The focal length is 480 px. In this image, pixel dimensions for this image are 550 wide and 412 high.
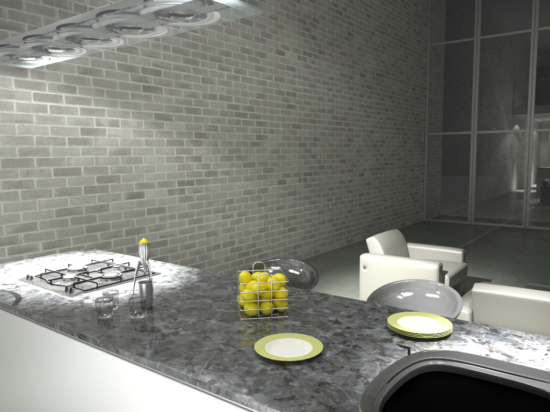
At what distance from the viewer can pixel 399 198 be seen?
9.98 m

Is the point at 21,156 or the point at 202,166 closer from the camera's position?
the point at 21,156

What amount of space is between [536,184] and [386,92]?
3.64m

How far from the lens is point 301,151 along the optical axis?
22.8 feet

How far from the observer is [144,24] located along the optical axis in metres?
1.61

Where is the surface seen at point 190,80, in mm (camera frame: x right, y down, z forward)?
(-919, -1368, 5174)

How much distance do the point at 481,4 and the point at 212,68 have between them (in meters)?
7.30

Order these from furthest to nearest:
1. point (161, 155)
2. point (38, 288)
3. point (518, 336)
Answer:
1. point (161, 155)
2. point (38, 288)
3. point (518, 336)

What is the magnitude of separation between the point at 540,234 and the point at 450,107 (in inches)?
130

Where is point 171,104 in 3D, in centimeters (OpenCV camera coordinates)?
(-109, -106, 498)

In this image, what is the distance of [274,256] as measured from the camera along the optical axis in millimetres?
6588

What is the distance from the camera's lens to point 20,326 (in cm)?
195

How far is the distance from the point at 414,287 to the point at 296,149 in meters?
4.55

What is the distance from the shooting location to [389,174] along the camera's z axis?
31.2 feet

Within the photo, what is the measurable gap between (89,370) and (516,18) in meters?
10.6

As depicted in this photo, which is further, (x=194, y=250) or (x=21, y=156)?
(x=194, y=250)

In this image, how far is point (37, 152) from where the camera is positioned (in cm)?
390

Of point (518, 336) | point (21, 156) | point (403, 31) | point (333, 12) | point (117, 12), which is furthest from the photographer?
point (403, 31)

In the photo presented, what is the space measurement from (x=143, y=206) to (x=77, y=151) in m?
0.87

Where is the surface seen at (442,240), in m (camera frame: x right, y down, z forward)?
(3.06, 0.62, 8.69)

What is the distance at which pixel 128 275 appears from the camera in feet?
7.98

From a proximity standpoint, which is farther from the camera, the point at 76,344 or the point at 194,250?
the point at 194,250

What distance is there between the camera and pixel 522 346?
1.51 m
